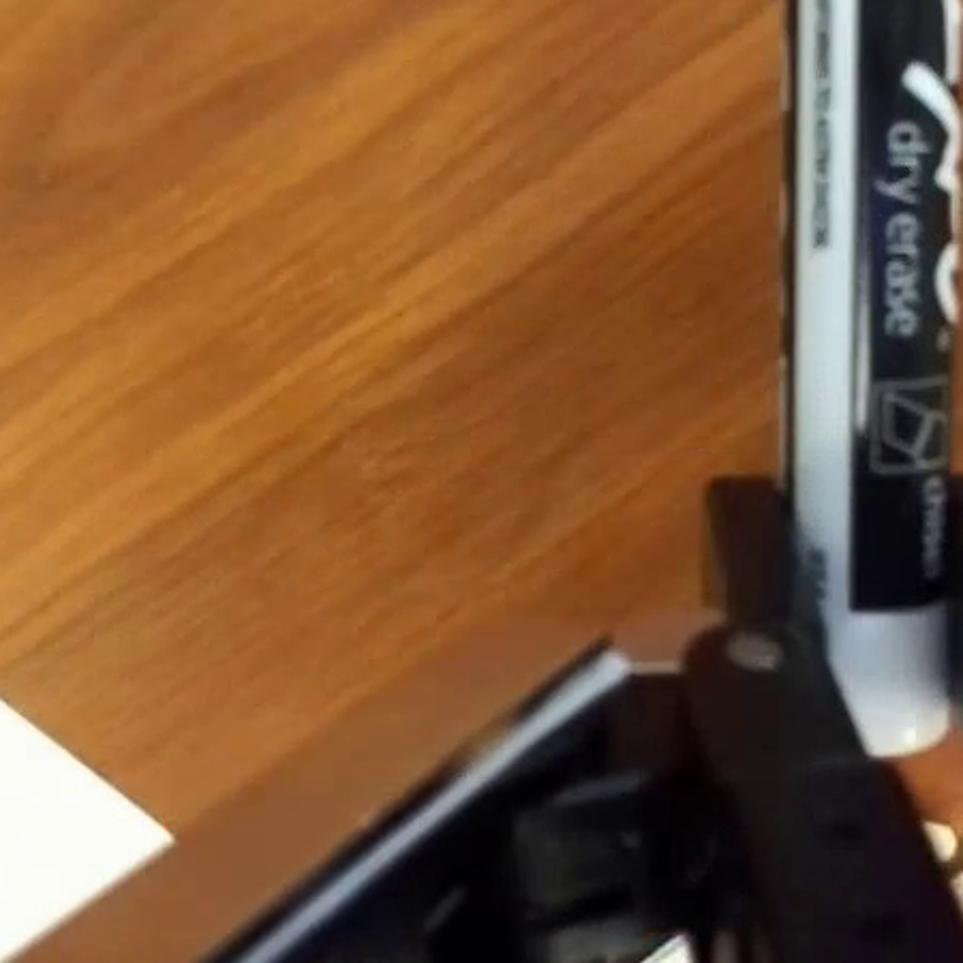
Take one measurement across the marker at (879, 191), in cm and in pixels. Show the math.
Physical size: about 1.7 cm
Edge pixels: (783, 191), (958, 192)
Apparent size = sqrt((958 - 783)^2 + (192 - 191)^2) = 175 px
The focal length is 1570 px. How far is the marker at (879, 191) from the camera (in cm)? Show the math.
Depth = focal length * physical size / apparent size = 1570 * 1.7 / 175 = 15.3 cm
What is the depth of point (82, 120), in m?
0.23
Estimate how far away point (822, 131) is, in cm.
15.1
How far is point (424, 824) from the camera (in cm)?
11.1
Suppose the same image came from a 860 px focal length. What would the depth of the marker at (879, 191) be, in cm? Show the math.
Depth = focal length * physical size / apparent size = 860 * 1.7 / 175 = 8.4 cm
